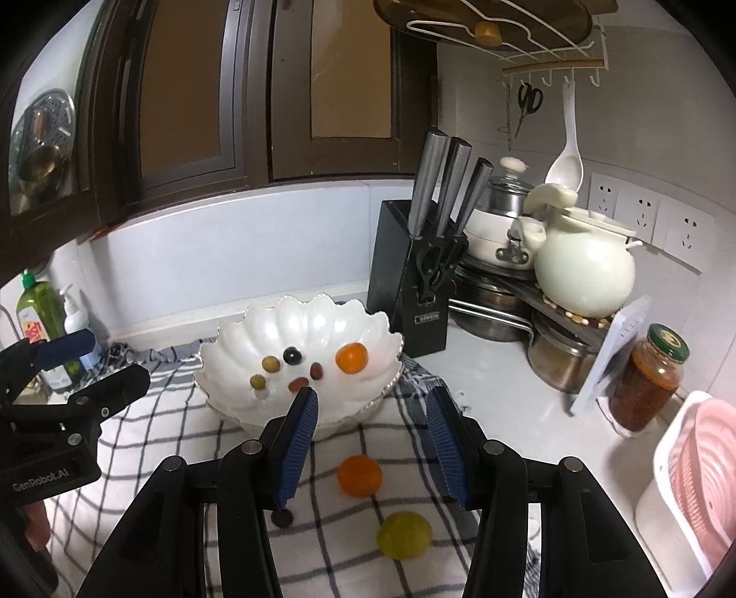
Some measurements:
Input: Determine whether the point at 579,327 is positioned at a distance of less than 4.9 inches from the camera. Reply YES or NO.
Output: NO
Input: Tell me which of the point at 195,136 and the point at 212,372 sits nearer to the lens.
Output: point at 212,372
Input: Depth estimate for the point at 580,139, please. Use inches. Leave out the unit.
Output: 13.6
